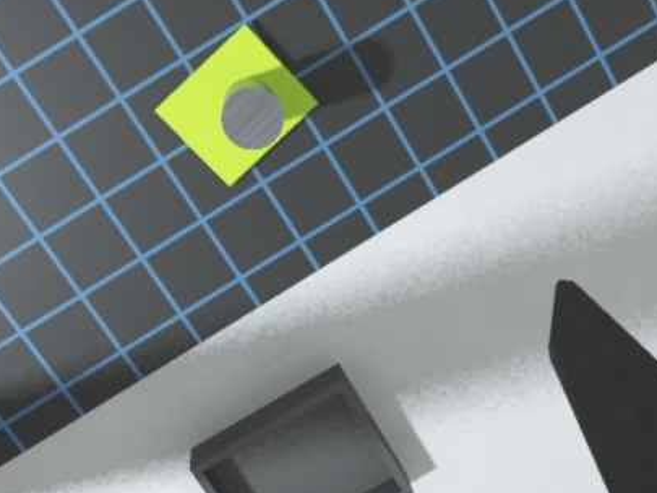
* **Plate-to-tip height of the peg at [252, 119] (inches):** 3
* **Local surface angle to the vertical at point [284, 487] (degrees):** 90
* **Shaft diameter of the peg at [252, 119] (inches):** 1
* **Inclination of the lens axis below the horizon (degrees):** 74
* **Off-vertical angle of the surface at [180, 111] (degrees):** 90
